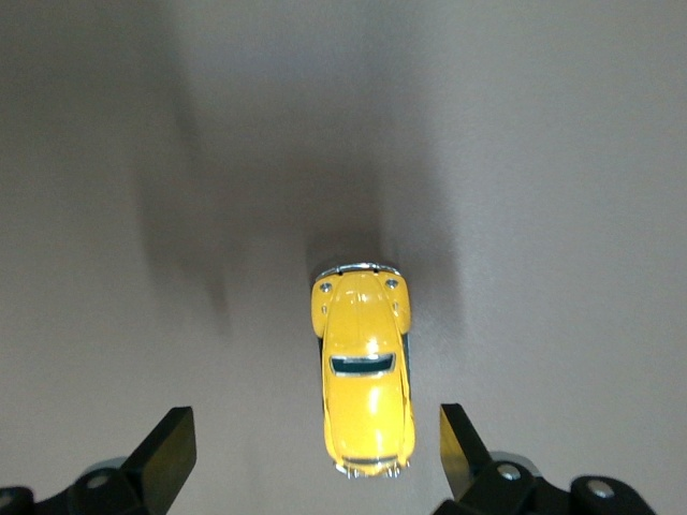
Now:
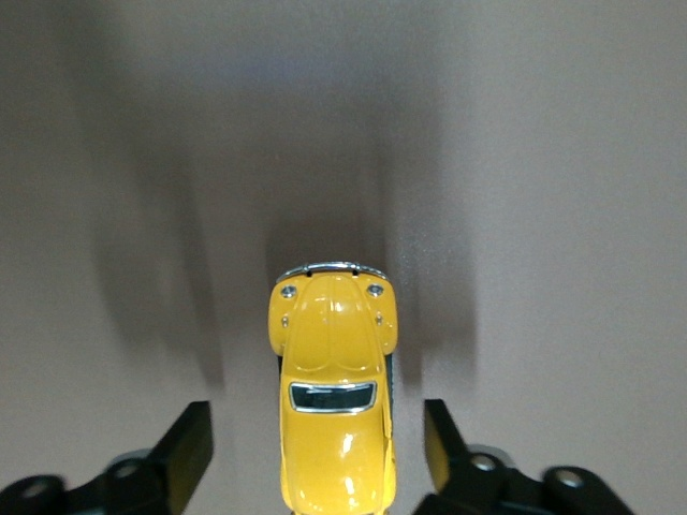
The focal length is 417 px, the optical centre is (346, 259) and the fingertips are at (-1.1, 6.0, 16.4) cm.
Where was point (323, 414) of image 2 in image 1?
[356, 377]
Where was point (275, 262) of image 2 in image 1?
[304, 255]
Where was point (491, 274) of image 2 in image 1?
[475, 260]
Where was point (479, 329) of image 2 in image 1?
[466, 305]
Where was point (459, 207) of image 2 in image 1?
[449, 207]
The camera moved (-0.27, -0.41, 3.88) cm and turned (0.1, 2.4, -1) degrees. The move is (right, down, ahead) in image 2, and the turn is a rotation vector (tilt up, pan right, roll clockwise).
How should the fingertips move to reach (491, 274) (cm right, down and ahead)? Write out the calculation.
Match in image 1: (475, 260)
Lens distortion: small
With the camera's turn undone = (475, 260) rotated by (-0.1, -2.4, 1) degrees = (456, 263)
Shift in x = 456 - 491 = -35 px
Pixels from centre = 456 - 346 = 110 px
Depth = (focal length · move right - pixels from centre · move ahead) / shift = (417 · (-0.27) - 110 · 3.88) / (-35) = (-112.59 - 426.8) / (-35) = -539.39 / (-35) = 15.4 cm
Right of the camera = (x - centre x) · depth / focal length = (491 - 346) · 15.4 / 417 = 5.4 cm
Down from the camera = (y - centre y) · depth / focal length = (274 - 259) · 15.4 / 417 = 0.6 cm
From the fingertips = (right, down, depth) - fingertips = (5.4, 0.6, 15.4) - (-1.1, 6.0, 16.4) = (6.5, -5.4, -1.0) cm
Would the fingertips close on that exact spot? no
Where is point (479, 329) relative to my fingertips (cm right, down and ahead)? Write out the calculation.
Match in image 1: (466, 305)
Lens distortion: small
With the camera's turn undone = (466, 305) rotated by (-0.1, -2.4, 1) degrees = (447, 307)
Shift in x = 447 - 479 = -32 px
Pixels from centre = 447 - 346 = 101 px
Depth = (focal length · move right - pixels from centre · move ahead) / shift = (417 · (-0.27) - 101 · 3.88) / (-32) = (-112.59 - 391.88) / (-32) = -504.47 / (-32) = 15.8 cm
Right of the camera = (x - centre x) · depth / focal length = (479 - 346) · 15.8 / 417 = 5.0 cm
Down from the camera = (y - centre y) · depth / focal length = (329 - 259) · 15.8 / 417 = 2.7 cm
From the fingertips = (right, down, depth) - fingertips = (5.0, 2.7, 15.8) - (-1.1, 6.0, 16.4) = (6.1, -3.3, -0.6) cm
Would the fingertips close on that exact spot? no
